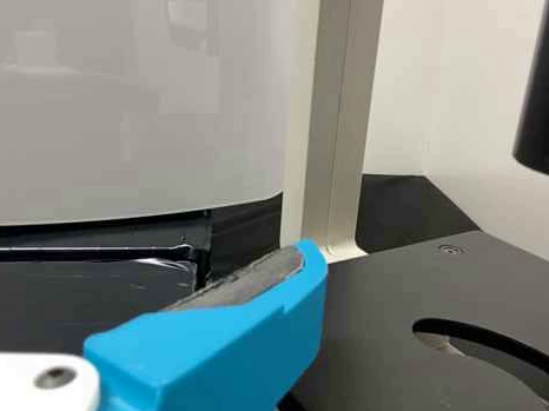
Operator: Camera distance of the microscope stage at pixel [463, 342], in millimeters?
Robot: About 228 millimeters
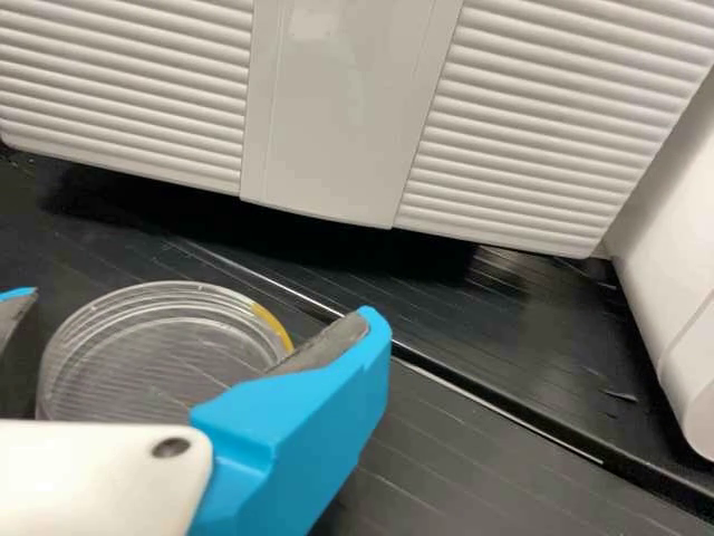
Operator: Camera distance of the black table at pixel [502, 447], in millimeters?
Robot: About 222 millimeters
